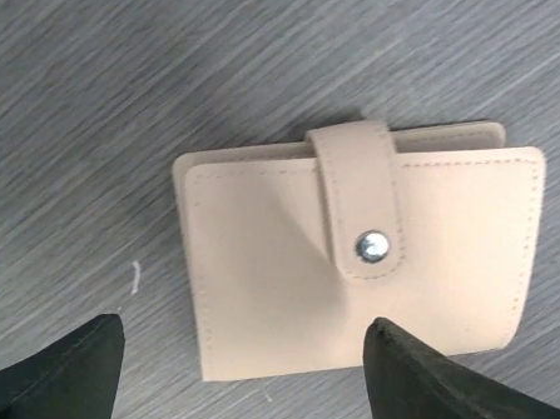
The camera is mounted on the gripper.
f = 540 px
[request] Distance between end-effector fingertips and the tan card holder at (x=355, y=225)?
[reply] About 0.043 m.
